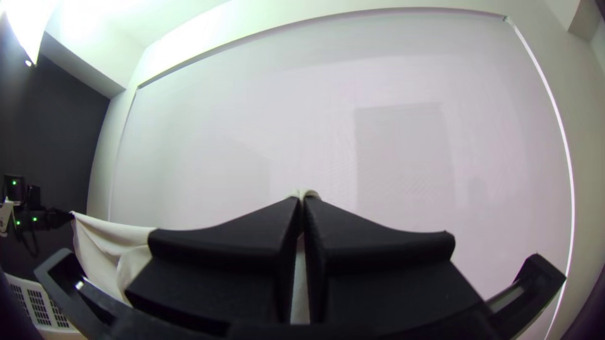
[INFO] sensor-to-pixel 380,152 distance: 47.5cm
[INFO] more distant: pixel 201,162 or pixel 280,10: pixel 280,10
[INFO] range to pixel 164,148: 70.9cm
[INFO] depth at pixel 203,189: 58.7cm
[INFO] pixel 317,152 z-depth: 52.2cm
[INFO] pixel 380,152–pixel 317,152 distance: 15.0cm
